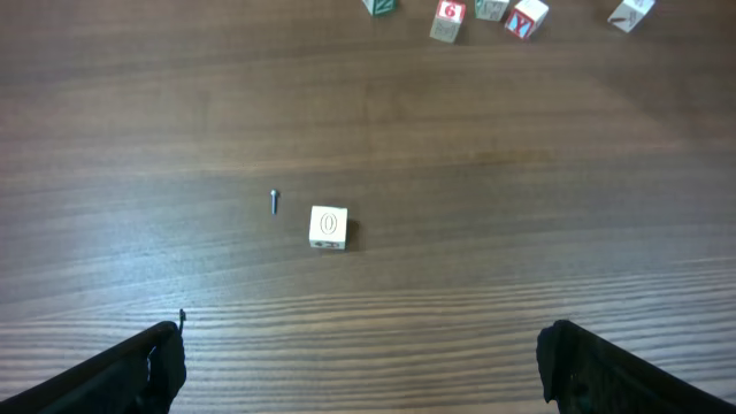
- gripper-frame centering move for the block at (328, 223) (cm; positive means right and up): (-3.4, -7.9)
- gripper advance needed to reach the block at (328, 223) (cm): 20.8
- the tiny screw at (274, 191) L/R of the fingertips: left
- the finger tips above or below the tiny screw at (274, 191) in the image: below
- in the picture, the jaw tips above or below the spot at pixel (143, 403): above
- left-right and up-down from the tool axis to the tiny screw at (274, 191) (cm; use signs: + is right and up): (-8.8, -6.7)
